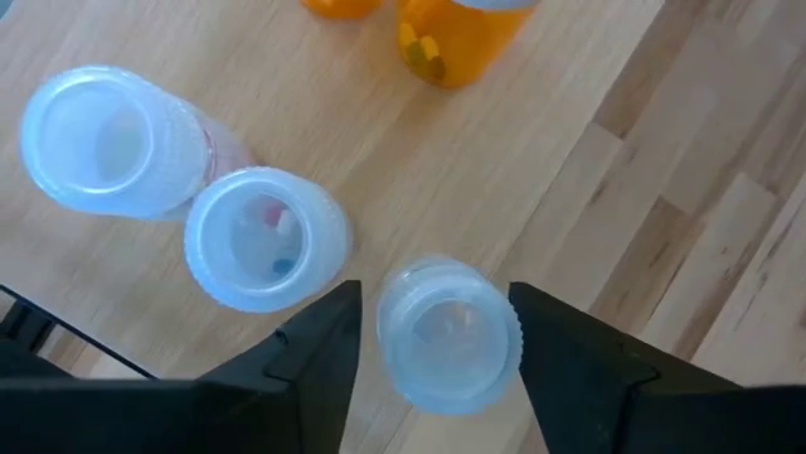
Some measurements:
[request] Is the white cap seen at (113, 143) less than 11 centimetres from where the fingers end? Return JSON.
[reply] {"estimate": true}
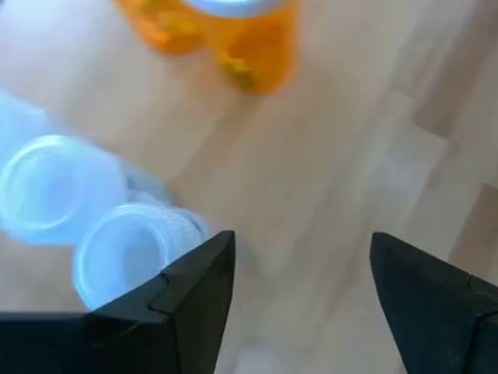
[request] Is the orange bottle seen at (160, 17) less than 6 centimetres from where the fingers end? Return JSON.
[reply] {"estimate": false}
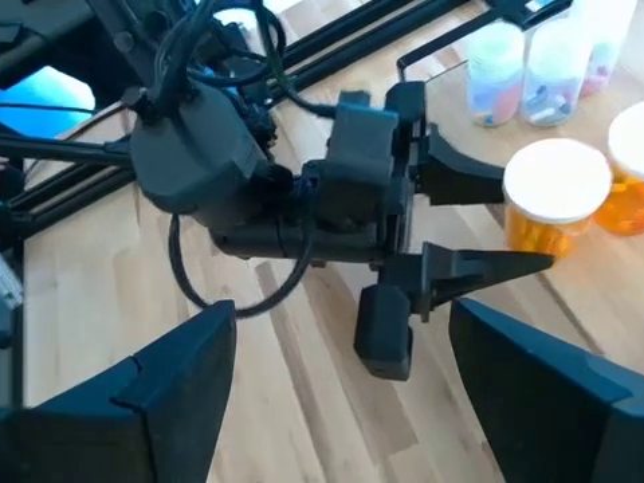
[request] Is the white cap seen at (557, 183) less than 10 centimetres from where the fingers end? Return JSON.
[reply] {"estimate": false}
